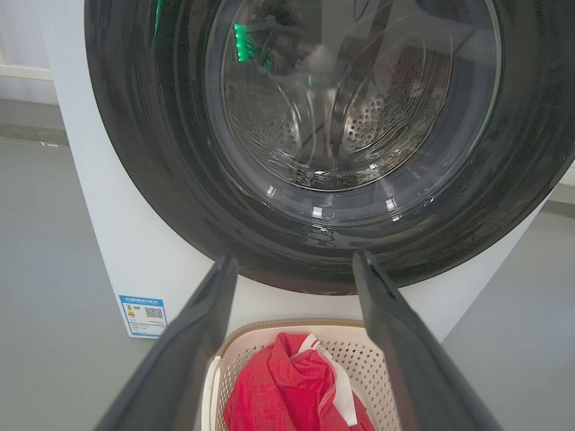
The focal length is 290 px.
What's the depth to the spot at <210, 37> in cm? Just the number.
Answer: 26.2
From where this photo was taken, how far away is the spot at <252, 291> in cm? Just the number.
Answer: 45.0
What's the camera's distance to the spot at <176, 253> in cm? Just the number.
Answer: 40.4
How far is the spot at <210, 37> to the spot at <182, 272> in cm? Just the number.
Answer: 30.4
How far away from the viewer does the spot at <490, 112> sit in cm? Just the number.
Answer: 28.3
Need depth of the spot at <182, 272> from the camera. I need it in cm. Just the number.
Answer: 42.8
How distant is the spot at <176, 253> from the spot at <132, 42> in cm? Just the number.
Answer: 25.4
